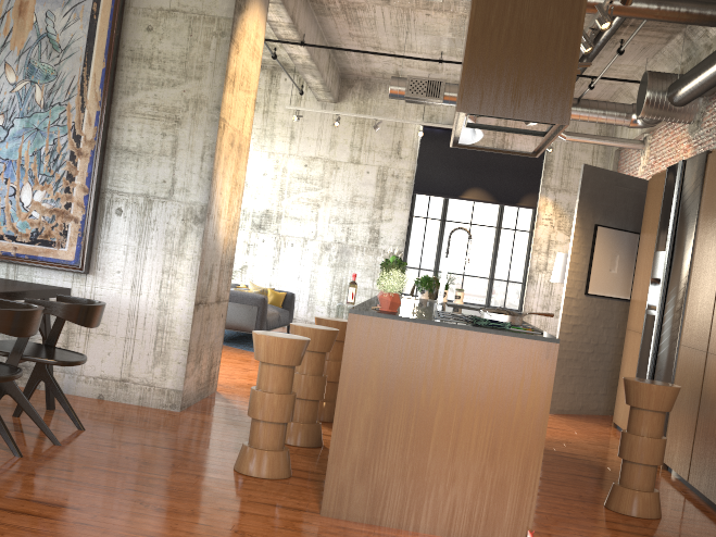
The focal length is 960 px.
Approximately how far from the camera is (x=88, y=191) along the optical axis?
8500 mm

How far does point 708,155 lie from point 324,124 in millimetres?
11354

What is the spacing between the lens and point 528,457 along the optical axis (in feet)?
18.6

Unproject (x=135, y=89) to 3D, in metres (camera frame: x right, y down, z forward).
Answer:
(-1.99, -1.59, 8.53)

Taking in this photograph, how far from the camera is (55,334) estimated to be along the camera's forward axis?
721 centimetres

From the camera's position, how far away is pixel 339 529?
5524 mm

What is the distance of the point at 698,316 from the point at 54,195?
5.86 m

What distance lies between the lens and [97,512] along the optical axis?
16.9 feet

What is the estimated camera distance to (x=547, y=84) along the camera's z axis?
18.8 ft

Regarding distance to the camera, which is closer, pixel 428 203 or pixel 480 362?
pixel 480 362

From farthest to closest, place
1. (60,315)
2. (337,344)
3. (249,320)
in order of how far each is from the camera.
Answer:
1. (249,320)
2. (337,344)
3. (60,315)

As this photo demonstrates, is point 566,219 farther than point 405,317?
Yes

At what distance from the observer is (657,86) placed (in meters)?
13.2

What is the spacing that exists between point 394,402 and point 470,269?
1396 cm

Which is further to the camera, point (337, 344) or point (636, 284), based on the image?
point (636, 284)

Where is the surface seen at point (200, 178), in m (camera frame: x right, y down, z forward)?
(-1.40, -0.79, 8.49)

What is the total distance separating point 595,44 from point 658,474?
265 inches

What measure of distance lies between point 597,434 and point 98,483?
6686 mm

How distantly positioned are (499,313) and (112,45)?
14.5 feet

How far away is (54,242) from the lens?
852 centimetres

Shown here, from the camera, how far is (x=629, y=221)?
498 inches

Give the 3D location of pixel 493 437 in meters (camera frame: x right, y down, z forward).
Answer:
(0.80, 0.99, 5.69)

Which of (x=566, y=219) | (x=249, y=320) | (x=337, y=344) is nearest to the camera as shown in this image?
(x=337, y=344)
